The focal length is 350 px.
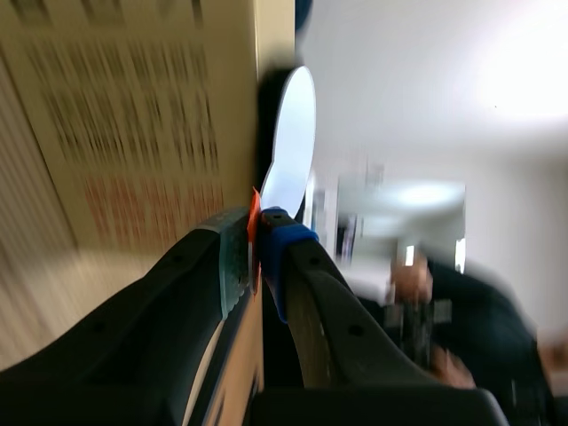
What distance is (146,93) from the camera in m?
0.128

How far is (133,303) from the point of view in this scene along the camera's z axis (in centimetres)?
6.9

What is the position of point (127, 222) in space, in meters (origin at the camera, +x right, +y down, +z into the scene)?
(-0.077, 0.006, 0.163)

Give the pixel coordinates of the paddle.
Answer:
(293,141)

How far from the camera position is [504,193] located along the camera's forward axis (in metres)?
2.385

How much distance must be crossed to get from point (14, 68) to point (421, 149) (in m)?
2.533

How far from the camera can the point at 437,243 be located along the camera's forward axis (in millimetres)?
2505

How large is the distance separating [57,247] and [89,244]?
0.068 feet

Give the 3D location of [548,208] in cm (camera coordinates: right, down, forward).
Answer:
(176.2, -1.7, 232.9)

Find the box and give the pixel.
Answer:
(133,114)

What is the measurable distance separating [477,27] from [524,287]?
180.2 cm

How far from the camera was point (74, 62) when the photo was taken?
12.7cm

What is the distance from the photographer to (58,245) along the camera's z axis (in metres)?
0.181

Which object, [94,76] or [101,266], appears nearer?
[94,76]

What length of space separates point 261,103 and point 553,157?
9.056 ft

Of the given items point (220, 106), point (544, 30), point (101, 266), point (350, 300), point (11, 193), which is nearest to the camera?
point (350, 300)

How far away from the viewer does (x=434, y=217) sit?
2517mm

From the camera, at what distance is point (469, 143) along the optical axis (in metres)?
2.213

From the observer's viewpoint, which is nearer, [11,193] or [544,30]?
[11,193]
